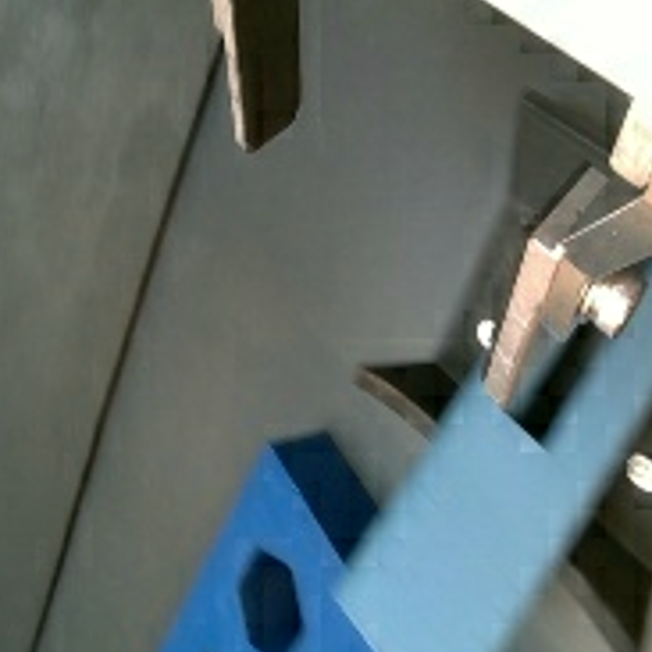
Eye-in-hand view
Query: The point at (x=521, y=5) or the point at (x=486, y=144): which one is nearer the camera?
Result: the point at (x=521, y=5)
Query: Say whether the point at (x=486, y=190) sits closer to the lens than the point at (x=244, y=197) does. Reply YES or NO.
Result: YES
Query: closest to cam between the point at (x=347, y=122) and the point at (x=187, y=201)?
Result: the point at (x=347, y=122)
